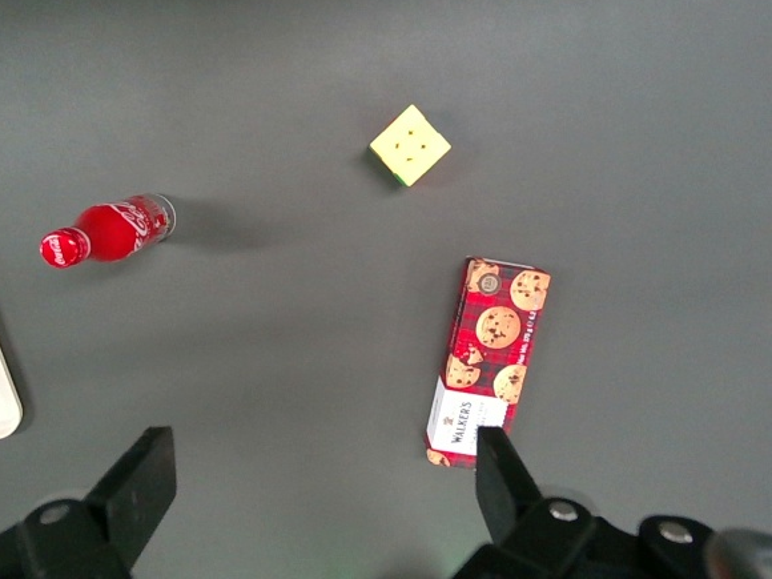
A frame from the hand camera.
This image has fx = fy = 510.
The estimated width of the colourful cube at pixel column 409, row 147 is 0.056 metres.
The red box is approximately 0.090 metres in width.
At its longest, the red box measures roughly 0.238 metres.
